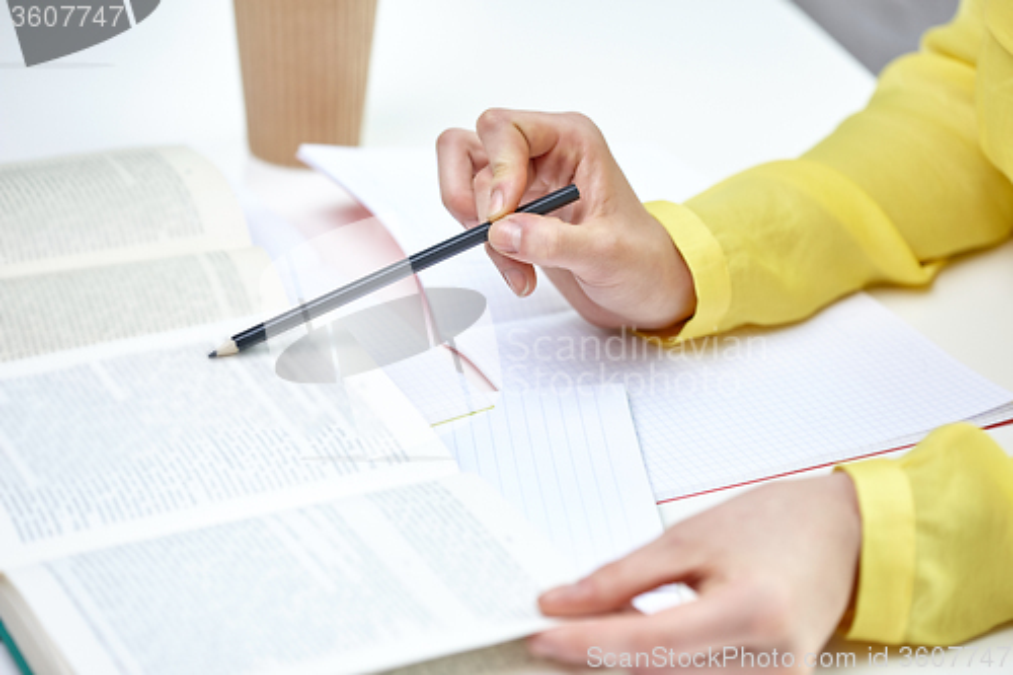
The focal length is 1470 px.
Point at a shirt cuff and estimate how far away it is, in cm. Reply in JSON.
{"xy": [884, 552], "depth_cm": 52.1}
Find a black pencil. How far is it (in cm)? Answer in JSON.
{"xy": [381, 278], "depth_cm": 63.1}
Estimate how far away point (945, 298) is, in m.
0.74
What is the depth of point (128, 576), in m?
0.50
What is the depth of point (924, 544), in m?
0.53
